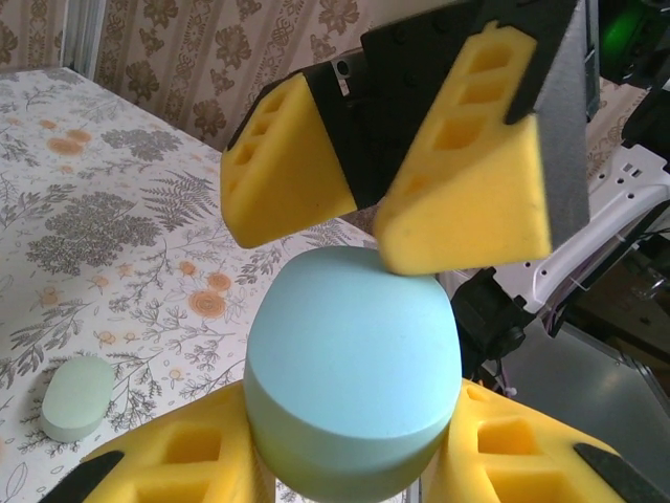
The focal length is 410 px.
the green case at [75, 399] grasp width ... 0.04 m.
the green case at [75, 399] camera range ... 0.28 m.
